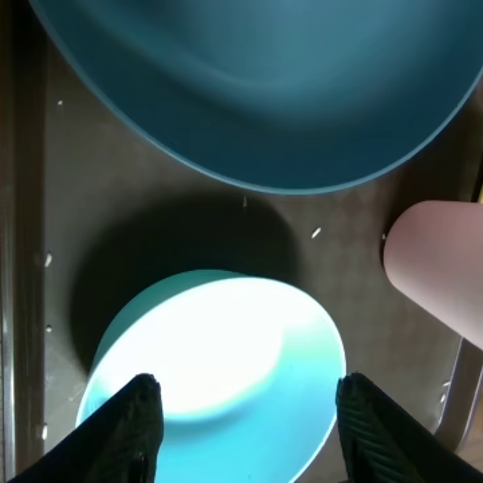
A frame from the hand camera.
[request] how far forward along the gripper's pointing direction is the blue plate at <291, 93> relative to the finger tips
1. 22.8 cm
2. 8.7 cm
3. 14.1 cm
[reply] 3
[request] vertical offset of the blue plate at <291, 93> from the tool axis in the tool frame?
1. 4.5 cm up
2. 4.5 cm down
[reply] 1
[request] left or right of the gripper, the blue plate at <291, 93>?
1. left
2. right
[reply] 2
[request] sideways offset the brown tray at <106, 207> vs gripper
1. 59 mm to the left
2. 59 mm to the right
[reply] 1
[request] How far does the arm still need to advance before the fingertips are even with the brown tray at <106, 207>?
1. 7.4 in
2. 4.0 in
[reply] 2
